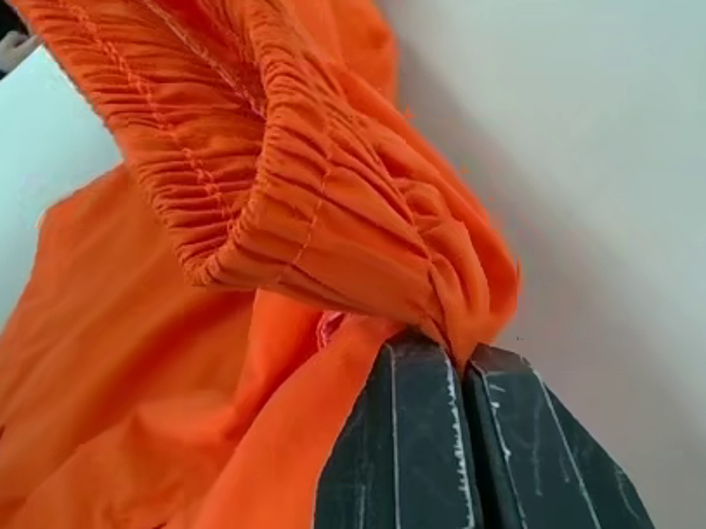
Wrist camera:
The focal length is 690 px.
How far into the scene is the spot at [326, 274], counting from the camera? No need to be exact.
9 cm.

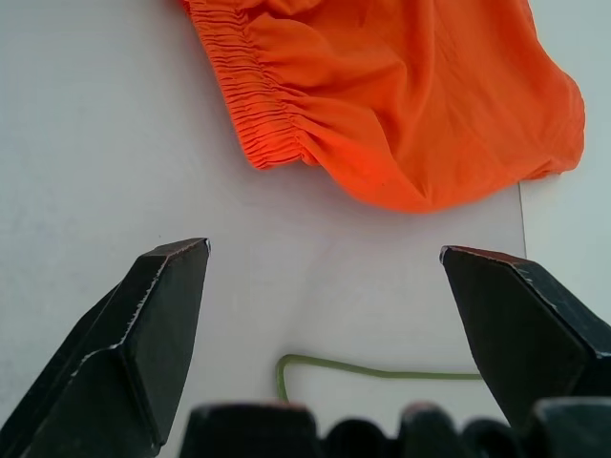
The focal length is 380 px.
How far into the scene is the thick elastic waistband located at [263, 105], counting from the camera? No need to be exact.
16 cm.

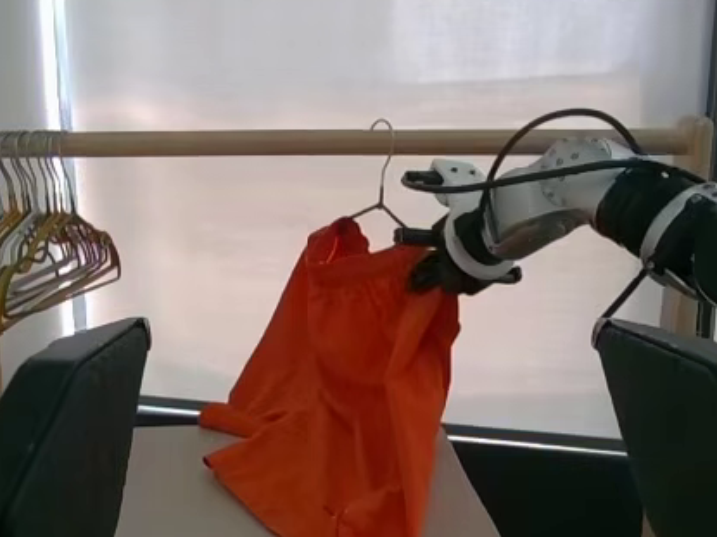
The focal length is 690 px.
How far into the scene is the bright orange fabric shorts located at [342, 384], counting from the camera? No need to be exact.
66 cm.

